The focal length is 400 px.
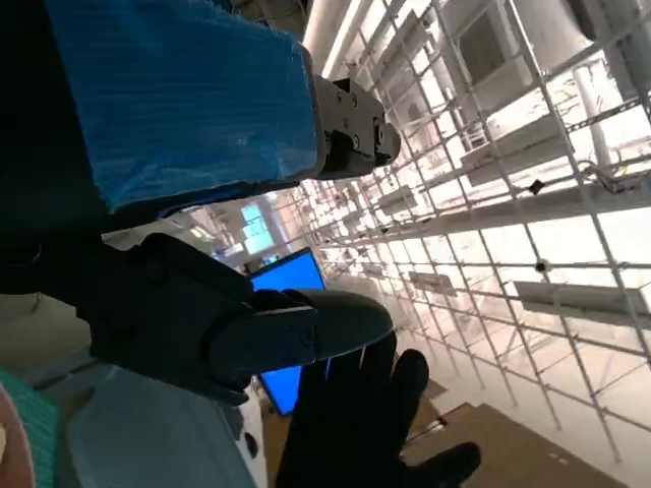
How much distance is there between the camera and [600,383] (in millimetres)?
3109

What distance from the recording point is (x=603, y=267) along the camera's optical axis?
8.829 feet

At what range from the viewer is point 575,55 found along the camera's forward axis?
2.294m

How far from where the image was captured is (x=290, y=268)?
4.427ft

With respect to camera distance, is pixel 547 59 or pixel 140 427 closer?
pixel 140 427

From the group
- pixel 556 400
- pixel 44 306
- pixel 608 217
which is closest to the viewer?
pixel 44 306

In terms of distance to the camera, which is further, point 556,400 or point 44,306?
point 556,400

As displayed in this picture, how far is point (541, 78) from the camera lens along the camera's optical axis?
248.7cm

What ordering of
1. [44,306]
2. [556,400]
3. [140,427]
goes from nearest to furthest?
[140,427]
[44,306]
[556,400]

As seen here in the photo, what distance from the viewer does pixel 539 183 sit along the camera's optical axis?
2.813 m

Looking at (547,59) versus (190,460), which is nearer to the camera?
(190,460)

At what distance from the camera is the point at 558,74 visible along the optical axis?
241.1cm

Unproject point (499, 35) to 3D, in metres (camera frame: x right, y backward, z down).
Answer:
(1.174, -2.639, -1.414)

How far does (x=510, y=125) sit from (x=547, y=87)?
428 millimetres

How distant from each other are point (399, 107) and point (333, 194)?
80.54 inches

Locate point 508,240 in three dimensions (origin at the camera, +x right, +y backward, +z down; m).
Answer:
(1.600, -3.459, -0.054)

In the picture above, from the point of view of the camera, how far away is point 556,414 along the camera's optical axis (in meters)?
3.489

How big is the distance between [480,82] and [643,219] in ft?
4.716

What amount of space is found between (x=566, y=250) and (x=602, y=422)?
1.410 m

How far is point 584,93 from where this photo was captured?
2.356 m

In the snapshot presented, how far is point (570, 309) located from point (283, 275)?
277.0cm

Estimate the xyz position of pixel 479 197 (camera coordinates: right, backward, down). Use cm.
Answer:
(138.4, -354.5, -43.6)

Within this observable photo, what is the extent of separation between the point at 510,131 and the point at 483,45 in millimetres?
640
